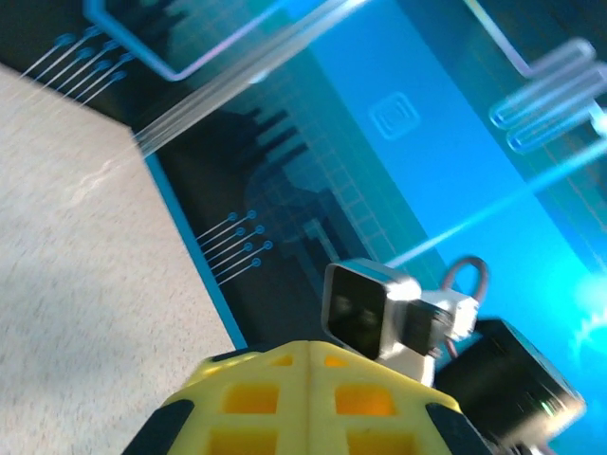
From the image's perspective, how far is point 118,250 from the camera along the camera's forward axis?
0.53 meters

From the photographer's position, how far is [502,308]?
0.64 m

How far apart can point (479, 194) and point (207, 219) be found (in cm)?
54.1

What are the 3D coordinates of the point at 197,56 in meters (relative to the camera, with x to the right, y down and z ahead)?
(-0.204, -0.329, 0.707)

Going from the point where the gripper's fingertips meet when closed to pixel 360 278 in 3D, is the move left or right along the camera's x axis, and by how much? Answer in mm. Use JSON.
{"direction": "right", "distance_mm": 28}

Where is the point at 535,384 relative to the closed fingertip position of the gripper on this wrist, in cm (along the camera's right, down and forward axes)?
(12.4, 5.1, 10.5)

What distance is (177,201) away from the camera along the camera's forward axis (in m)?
0.82

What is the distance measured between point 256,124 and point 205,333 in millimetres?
433

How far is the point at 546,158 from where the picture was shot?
636 mm

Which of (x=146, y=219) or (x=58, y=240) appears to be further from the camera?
(x=146, y=219)

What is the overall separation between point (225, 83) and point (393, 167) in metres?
0.39

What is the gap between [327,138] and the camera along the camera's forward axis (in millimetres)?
742

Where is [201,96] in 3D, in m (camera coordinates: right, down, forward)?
(-0.218, -0.280, 0.787)

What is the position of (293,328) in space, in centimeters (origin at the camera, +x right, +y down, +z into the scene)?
(-1.9, 20.0, 72.7)

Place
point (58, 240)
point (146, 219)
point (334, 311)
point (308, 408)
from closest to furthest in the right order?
1. point (308, 408)
2. point (334, 311)
3. point (58, 240)
4. point (146, 219)

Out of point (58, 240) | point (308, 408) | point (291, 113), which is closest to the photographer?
point (308, 408)

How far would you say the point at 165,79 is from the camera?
28.12 inches

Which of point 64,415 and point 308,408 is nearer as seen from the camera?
point 308,408

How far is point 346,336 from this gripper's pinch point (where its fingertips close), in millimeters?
108

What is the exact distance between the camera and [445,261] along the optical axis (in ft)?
2.19

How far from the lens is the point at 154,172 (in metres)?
0.80

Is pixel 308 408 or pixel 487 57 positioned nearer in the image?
pixel 308 408

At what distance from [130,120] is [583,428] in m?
0.99

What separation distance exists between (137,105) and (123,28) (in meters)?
0.18

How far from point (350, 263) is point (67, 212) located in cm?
44.0

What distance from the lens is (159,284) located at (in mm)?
577

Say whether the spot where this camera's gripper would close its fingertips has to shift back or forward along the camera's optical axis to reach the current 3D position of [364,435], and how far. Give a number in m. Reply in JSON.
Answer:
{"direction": "back", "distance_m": 0.036}
